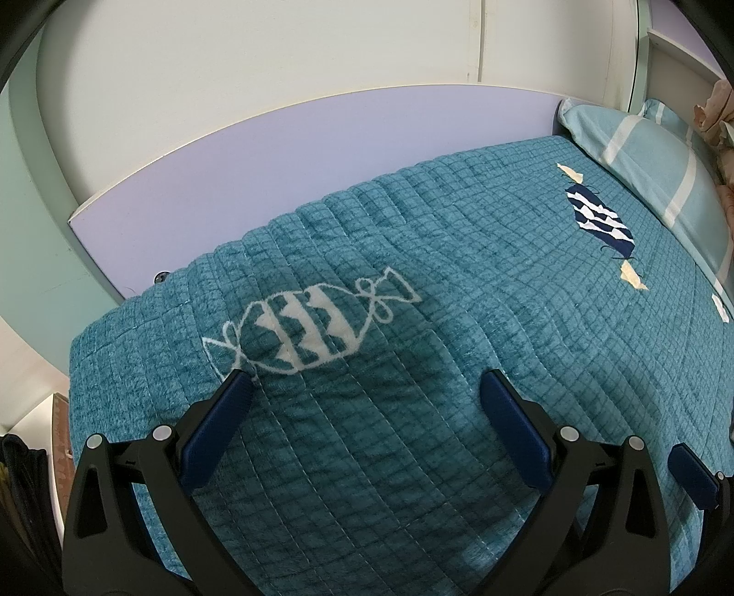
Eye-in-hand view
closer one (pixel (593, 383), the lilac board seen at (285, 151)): pixel (593, 383)
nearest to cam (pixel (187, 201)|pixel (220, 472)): pixel (220, 472)
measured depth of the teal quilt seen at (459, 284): 4.5 inches
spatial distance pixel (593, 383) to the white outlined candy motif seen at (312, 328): 4.8 inches
